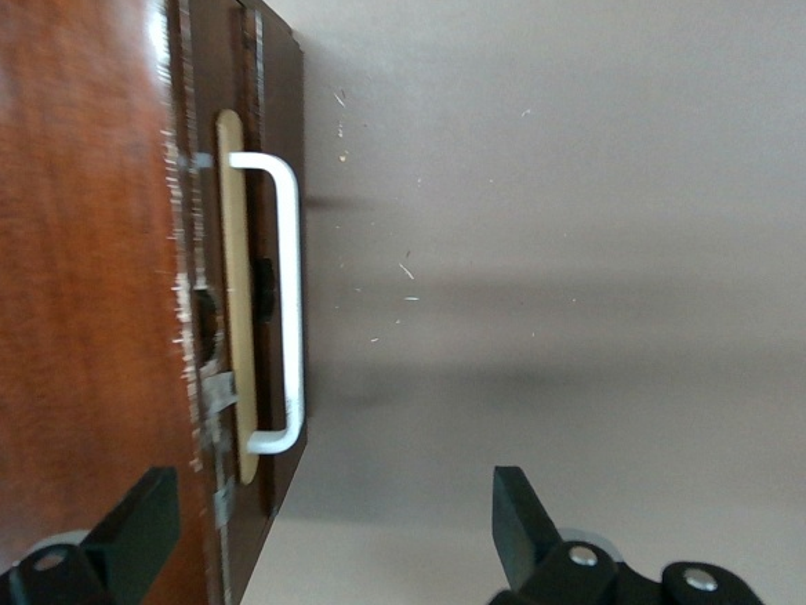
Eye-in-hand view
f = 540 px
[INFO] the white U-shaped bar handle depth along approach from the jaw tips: 0.126 metres
